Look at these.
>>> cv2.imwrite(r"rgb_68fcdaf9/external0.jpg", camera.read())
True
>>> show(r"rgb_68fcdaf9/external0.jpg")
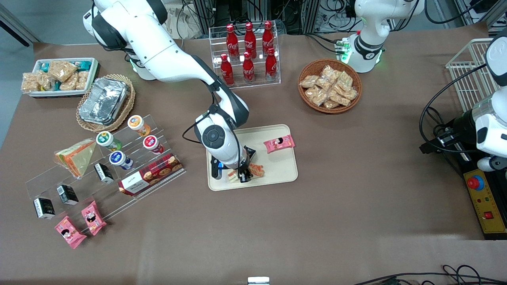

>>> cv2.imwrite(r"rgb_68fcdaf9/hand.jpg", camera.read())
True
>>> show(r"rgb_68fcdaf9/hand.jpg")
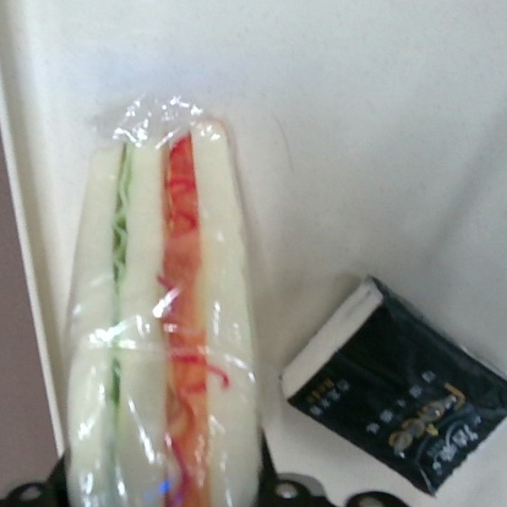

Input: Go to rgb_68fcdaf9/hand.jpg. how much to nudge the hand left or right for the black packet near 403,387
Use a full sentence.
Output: I need to move sideways to line up with the black packet near 403,387, and the move is 0.078 meters to the right.
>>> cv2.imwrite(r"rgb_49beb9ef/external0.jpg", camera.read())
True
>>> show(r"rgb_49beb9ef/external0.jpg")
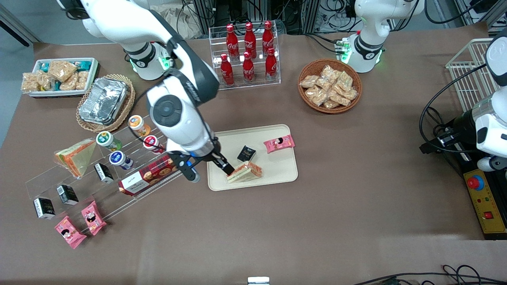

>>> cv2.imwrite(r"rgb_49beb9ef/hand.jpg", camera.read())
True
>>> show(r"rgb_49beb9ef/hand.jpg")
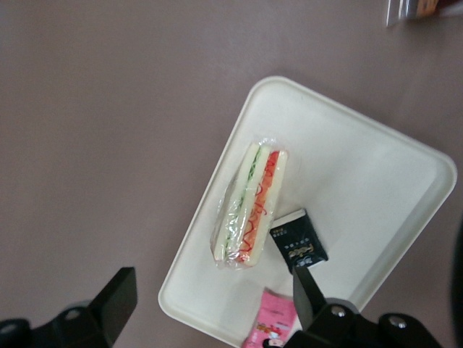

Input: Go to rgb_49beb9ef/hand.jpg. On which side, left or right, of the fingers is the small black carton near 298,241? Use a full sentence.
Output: The lateral correction needed for the small black carton near 298,241 is to the right.
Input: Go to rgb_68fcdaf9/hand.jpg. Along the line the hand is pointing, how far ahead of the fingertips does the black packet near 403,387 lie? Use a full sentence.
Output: The black packet near 403,387 lies ahead of the gripper tips, along the gripper axis, by 0.009 meters.
